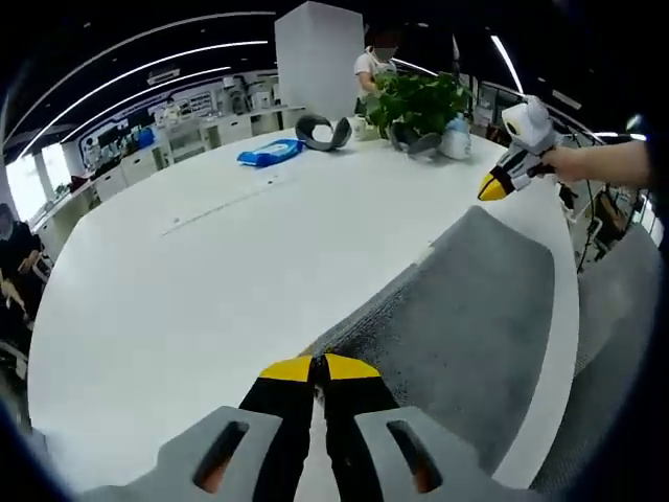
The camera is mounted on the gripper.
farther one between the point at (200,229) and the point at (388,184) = point at (388,184)
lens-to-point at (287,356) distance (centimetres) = 16.4
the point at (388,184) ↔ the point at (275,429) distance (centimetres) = 42.3
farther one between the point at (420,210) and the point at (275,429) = point at (420,210)
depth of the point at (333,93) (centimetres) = 256.8
